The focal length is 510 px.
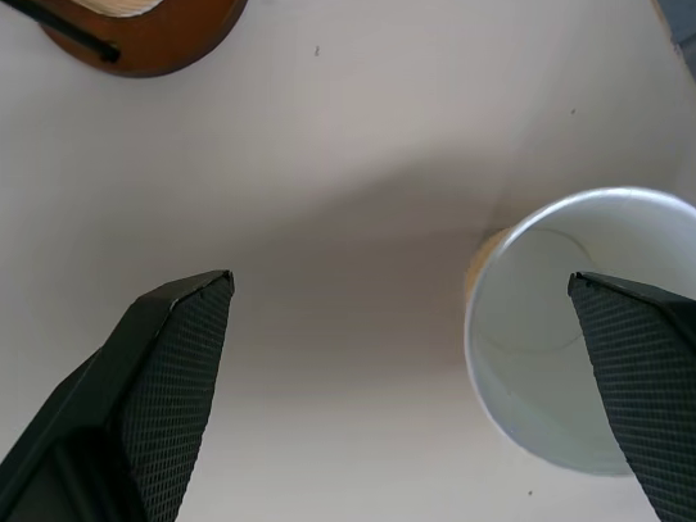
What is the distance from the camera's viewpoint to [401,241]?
213 millimetres

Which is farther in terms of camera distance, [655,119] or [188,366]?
[655,119]

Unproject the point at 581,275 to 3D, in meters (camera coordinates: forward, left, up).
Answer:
(0.104, -0.048, -0.003)

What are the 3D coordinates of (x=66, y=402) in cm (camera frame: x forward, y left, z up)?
(6.1, 3.4, -1.7)

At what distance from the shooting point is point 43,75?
216 millimetres

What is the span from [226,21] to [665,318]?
19.1cm

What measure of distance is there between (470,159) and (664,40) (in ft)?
0.29

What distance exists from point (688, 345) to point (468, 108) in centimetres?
15.5

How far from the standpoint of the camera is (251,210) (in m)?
0.22

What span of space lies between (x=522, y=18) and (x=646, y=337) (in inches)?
6.44

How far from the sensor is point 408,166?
0.688 ft

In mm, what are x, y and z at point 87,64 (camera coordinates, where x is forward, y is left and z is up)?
(208, 109, 82)

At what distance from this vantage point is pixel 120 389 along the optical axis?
6.1 centimetres

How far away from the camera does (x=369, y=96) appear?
0.681 feet

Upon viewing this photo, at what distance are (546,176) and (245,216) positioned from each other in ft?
0.41

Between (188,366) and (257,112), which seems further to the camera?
(257,112)

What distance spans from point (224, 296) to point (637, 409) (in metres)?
0.07

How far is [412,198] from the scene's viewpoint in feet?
0.69

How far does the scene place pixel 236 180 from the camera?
0.22 meters

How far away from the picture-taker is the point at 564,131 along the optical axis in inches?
8.00
